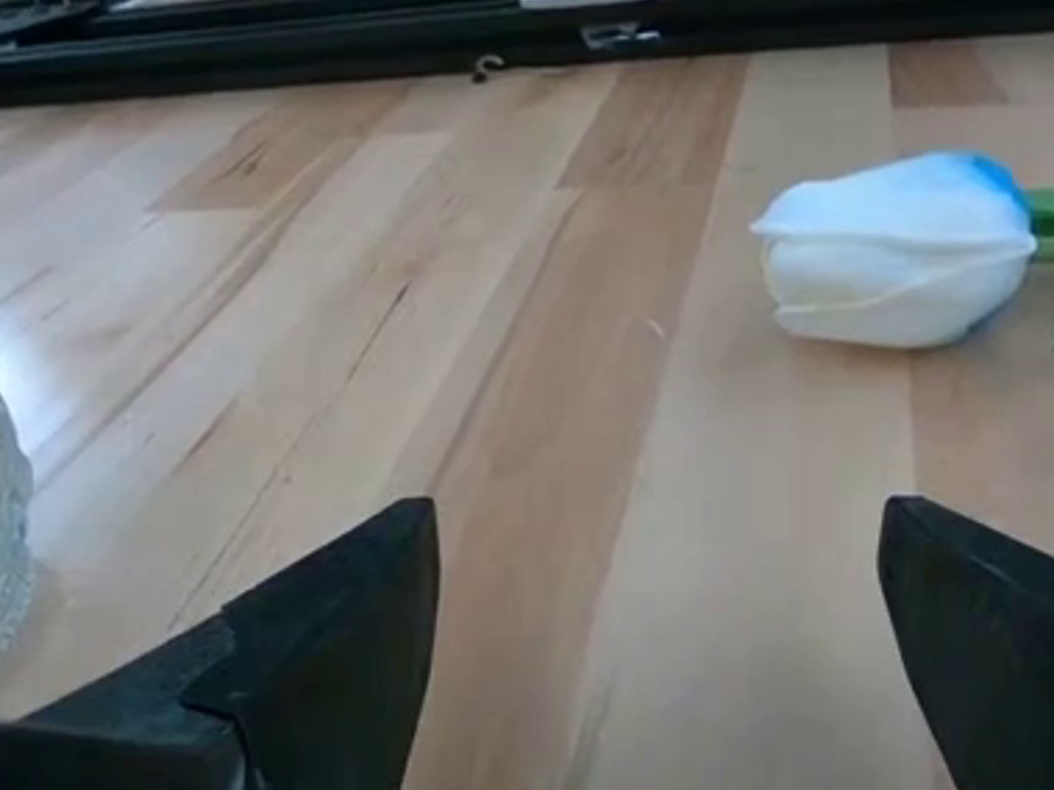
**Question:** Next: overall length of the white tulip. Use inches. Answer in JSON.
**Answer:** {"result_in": 1.7}

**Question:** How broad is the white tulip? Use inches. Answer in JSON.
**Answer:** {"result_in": 1.2}

